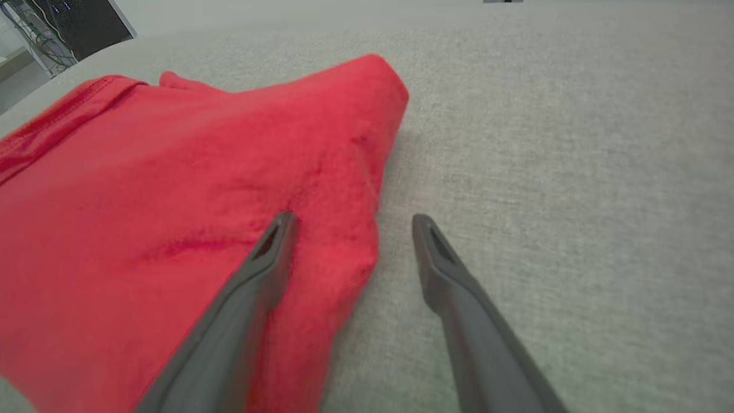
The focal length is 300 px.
Give the 3D distance separating the spot at pixel <339, 83> and the spot at pixel <126, 93>. (in millimetres) Leave out the unit. -> 150
the spot at pixel <189, 42> further from lens than the spot at pixel <126, 93> -> yes
the spot at pixel <135, 46> vs the spot at pixel <340, 401>, which is further away -> spot at pixel <135, 46>
How far is the spot at pixel <339, 83> from where the picture was taken in millimetres? Leave out the unit. -> 117
The spot at pixel <480, 340> and the spot at pixel <189, 42>: distance in millimetres? Leave out the unit. -> 423
distance camera the spot at pixel <480, 340>
(in millimetres) Leave out the unit. -> 64
please estimate depth for the spot at pixel <675, 323>
(in millimetres) Leave out the unit. -> 87
